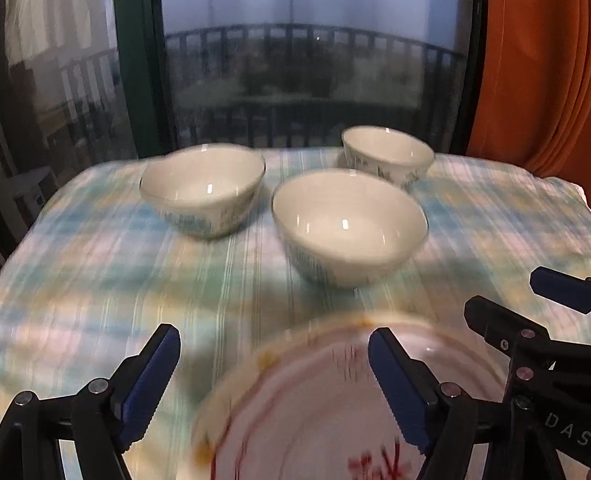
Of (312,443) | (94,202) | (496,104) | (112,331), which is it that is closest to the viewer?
(312,443)

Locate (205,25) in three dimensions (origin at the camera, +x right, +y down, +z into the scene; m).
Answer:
(-0.174, -0.448, 0.453)

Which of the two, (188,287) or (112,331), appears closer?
(112,331)

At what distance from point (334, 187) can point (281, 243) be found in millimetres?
78

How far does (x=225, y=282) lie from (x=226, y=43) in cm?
51.5

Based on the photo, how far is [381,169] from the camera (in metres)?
0.31

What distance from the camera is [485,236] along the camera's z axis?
1.056ft

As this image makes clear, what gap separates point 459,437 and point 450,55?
0.75m

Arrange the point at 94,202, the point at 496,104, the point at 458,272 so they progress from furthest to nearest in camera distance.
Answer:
the point at 496,104 → the point at 94,202 → the point at 458,272

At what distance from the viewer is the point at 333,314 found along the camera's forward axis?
23.0cm

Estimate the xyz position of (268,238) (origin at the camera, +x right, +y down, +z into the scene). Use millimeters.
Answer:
(-28, -1, 297)

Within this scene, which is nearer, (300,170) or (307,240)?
(307,240)

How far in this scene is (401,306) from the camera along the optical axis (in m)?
0.24

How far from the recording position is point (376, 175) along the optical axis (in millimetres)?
322

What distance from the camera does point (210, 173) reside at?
310mm

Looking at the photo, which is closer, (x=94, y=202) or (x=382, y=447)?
(x=382, y=447)

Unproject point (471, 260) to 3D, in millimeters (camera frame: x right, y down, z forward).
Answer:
(202, 22, 286)

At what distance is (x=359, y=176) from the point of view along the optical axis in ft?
0.87

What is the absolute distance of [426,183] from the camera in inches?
16.26

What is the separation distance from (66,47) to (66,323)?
28.25 inches

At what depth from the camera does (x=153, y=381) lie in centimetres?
7.6

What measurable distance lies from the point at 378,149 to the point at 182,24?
0.47 meters

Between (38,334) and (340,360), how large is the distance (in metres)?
0.27
